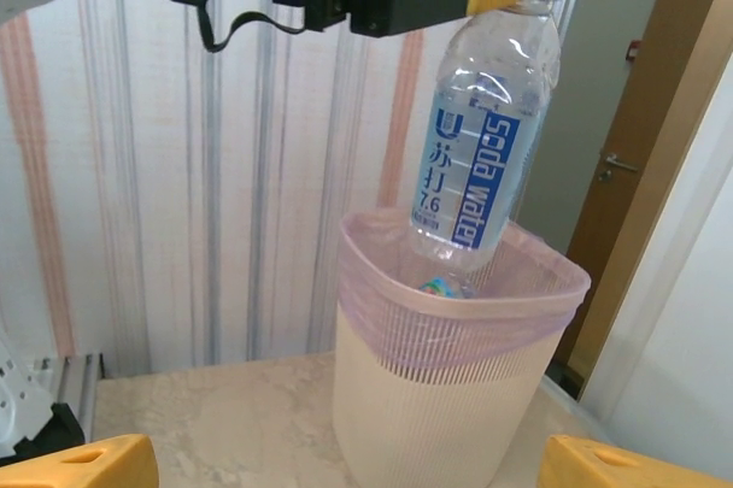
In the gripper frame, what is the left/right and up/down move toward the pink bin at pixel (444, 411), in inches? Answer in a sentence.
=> To center the pink bin at pixel (444, 411) on the tool axis, the gripper moves 4.0in right and 10.6in down.
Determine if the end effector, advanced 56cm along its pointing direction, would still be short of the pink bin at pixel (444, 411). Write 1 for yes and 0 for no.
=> 0
